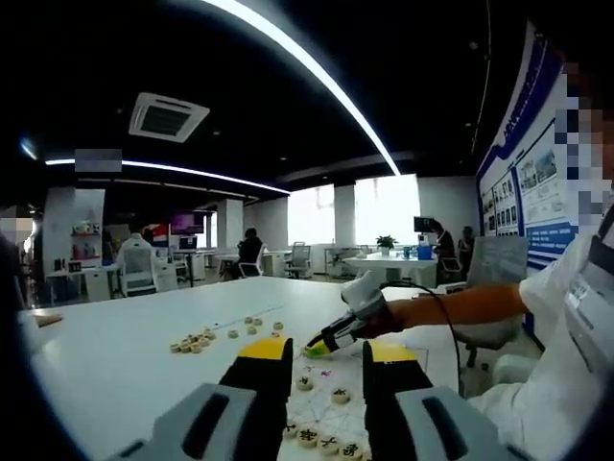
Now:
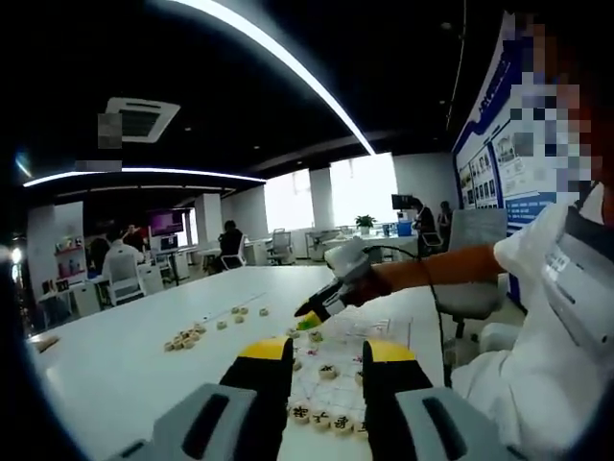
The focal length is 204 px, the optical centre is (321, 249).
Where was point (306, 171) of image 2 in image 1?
[331, 187]
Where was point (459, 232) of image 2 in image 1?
[478, 259]
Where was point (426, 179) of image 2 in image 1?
[449, 202]
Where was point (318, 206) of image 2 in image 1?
[340, 222]
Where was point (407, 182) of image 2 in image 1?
[429, 205]
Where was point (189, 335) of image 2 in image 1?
[198, 340]
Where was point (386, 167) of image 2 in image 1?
[410, 188]
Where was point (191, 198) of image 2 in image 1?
[214, 202]
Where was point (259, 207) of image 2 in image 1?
[281, 219]
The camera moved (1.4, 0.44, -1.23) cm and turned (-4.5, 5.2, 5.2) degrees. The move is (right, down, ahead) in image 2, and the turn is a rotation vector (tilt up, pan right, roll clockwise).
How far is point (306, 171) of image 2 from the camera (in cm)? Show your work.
Match in image 1: (331, 187)
Lens distortion: small
Without the rotation = (331, 187) rotated by (4.5, -5.2, -5.2) degrees = (306, 169)
Disparity in y = 169 - 171 = -2 px, too small to triangulate
Depth by eye: about 549.9 cm
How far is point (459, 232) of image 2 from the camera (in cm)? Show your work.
Match in image 1: (478, 259)
Lens distortion: too large to triangulate
Depth by eye: about 121.5 cm
